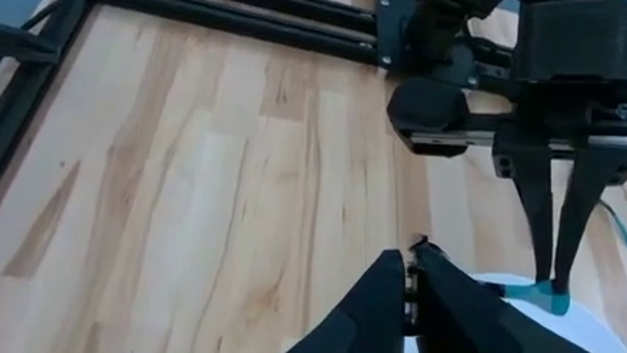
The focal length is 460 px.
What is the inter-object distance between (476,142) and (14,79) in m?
0.378

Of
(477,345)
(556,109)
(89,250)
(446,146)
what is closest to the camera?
(477,345)

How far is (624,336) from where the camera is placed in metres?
0.411

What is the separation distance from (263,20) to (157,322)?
13.15 inches

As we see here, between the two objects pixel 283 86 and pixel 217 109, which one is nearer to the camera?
pixel 217 109

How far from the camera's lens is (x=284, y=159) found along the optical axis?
44.2cm

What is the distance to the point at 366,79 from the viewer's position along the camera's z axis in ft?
1.729

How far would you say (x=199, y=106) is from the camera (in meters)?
0.454

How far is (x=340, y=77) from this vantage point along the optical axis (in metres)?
0.519

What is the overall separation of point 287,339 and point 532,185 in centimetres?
21.3

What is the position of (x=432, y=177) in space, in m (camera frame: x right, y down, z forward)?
(0.123, 0.002, 0.469)

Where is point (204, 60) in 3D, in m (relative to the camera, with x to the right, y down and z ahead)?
(-0.109, -0.118, 0.489)

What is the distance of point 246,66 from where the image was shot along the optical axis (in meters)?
0.497

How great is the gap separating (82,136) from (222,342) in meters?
0.211

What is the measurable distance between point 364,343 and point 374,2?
1.968ft

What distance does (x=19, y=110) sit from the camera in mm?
398

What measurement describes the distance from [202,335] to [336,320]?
29.8cm

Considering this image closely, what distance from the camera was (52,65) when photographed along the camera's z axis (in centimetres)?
43.0

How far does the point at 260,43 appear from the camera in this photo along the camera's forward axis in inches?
20.48

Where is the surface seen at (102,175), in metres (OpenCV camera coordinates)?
(-0.170, -0.001, 0.394)

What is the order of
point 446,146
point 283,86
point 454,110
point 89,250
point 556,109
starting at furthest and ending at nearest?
point 283,86, point 89,250, point 446,146, point 454,110, point 556,109

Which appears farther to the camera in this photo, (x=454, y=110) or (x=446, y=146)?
(x=446, y=146)

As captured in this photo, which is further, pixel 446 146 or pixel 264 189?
pixel 264 189
